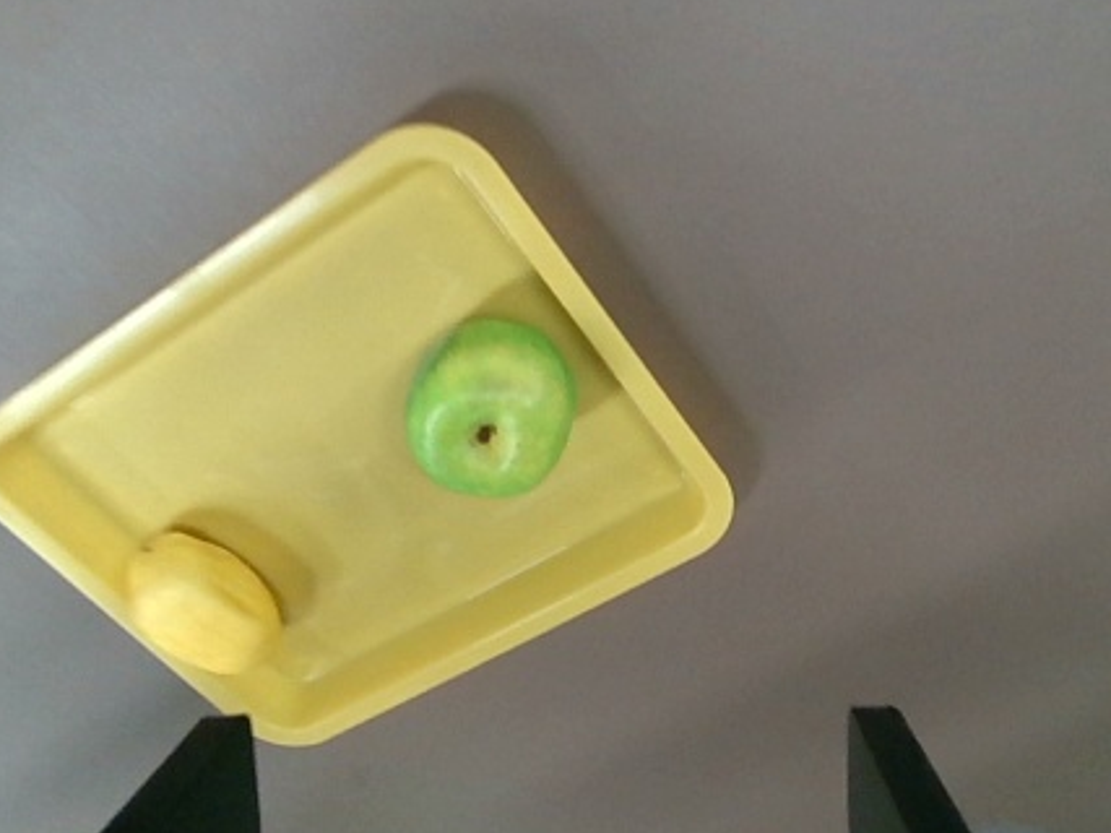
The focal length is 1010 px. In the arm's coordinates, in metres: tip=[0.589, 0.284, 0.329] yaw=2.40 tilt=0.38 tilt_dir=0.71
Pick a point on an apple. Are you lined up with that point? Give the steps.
Apple: at (490, 409)
Spot straight below the gripper: (620, 150)
Gap right in the image ≈ -0.056 m
Gap up in the image ≈ -0.095 m
Image right, in the arm's axes = (cos(yaw), sin(yaw)) = (cos(2.40), sin(2.40)) = (-0.737, 0.675)
Image up, in the arm's axes = (-sin(yaw), cos(yaw)) = (-0.675, -0.737)
Move = gap right * image right + gap up * image up = -0.056 * (-0.737, 0.675) + (-0.095) * (-0.675, -0.737) = (0.105, 0.032) m
Target = tip + move = (0.589, 0.284) + (0.105, 0.032) = (0.694, 0.316) m
Length of the move = sqrt(0.105^2 + 0.032^2) = 0.110 m
Lined up (within 0.02 m)? 0.110 >= 0.02, so no
